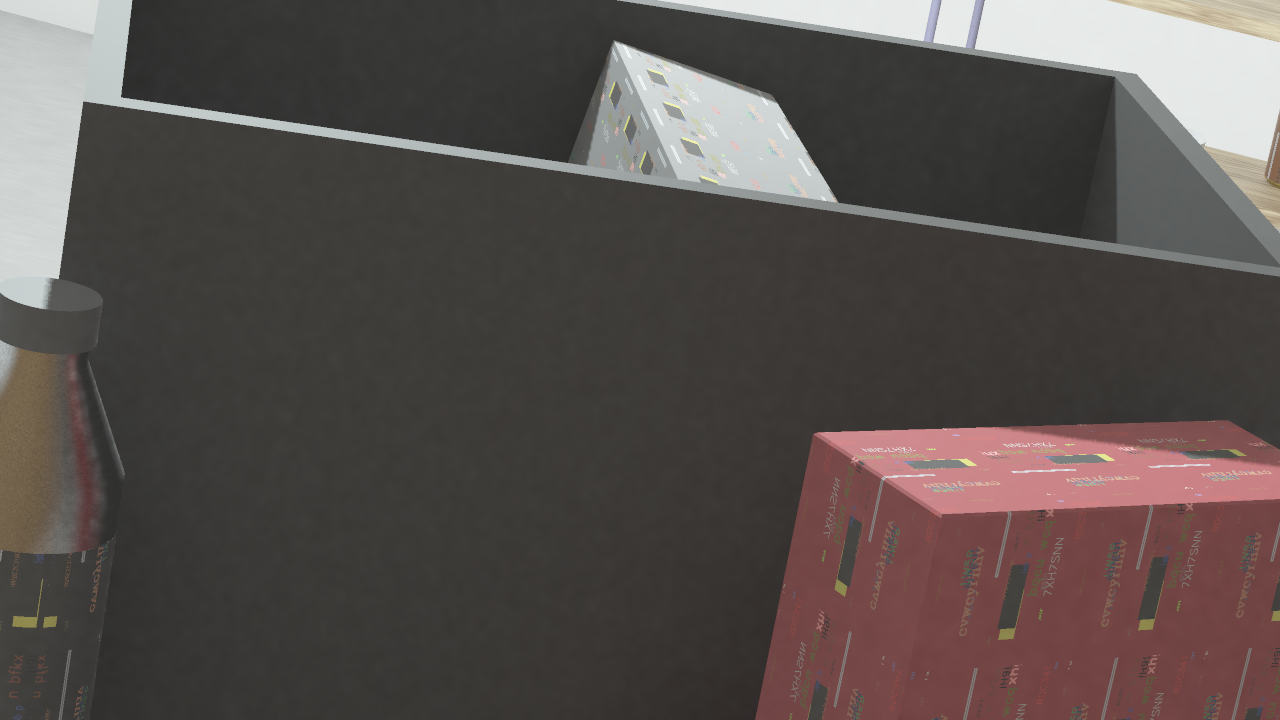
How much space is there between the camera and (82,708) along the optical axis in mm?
1116

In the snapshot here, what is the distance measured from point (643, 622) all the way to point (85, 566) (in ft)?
0.600

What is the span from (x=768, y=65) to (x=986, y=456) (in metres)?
0.339

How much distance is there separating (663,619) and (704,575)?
0.062ft

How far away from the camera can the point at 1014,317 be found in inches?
45.62

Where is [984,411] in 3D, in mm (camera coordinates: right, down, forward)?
(106, 16, 1168)

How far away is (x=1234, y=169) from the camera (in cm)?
325.3

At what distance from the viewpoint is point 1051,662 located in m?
1.063

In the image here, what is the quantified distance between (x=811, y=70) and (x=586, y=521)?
0.281 metres

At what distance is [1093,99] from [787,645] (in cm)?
38.4

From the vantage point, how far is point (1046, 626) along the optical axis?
105.7cm

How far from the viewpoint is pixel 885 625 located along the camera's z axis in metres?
1.044

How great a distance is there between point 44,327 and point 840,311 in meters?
0.242

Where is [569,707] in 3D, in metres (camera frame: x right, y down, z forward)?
(-0.022, 0.108, 1.185)

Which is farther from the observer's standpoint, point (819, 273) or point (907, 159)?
point (907, 159)

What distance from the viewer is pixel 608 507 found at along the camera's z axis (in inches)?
45.88

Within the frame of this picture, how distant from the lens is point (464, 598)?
1.170m

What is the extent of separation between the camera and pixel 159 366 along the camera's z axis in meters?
1.137

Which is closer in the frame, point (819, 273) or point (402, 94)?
point (819, 273)

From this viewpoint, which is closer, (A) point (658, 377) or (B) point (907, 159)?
(A) point (658, 377)

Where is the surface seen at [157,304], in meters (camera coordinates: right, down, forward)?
(-0.143, -0.016, 1.131)
